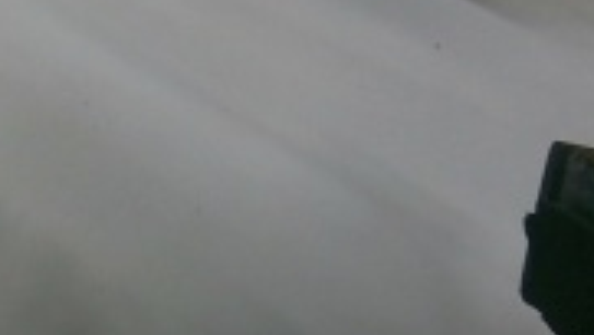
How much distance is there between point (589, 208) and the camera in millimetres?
91

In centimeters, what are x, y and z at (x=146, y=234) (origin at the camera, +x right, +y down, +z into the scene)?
(-2.8, 1.2, 12.9)

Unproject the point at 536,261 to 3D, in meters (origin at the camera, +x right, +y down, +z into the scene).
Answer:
(0.030, 0.012, 0.100)

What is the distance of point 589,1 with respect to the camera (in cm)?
19.2

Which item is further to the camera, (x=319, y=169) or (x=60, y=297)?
(x=319, y=169)

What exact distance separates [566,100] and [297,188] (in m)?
0.069

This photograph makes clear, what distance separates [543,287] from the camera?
9.9cm

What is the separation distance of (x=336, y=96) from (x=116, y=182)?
0.052m

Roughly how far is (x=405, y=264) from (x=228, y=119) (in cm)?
4.4

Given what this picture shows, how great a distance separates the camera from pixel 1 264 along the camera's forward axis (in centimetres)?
11.9

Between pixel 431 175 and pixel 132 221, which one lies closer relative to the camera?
pixel 132 221

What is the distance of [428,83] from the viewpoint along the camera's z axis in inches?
6.52

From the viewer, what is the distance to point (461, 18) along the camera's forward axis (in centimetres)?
17.8

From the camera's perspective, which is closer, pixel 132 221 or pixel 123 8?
pixel 132 221

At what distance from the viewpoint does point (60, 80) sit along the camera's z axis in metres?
0.140

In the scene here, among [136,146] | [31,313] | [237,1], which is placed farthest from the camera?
[237,1]

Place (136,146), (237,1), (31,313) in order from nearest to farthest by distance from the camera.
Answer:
(31,313), (136,146), (237,1)

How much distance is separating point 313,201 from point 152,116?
3.6 cm

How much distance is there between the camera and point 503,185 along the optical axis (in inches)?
6.18

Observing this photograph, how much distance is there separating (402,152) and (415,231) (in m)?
0.018

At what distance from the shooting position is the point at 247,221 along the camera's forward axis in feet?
0.449

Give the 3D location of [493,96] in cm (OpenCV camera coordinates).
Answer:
(4.2, -1.6, 16.8)

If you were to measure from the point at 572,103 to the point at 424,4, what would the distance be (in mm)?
39
